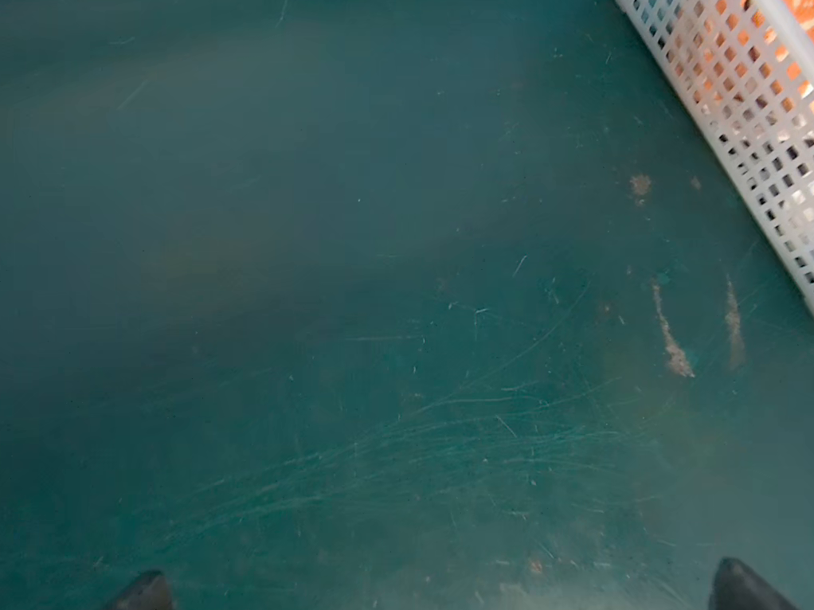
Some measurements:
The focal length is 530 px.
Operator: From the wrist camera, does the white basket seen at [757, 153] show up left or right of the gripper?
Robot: right
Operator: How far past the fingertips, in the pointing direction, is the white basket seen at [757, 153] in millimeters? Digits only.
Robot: 240
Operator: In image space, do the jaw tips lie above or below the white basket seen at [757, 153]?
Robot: below
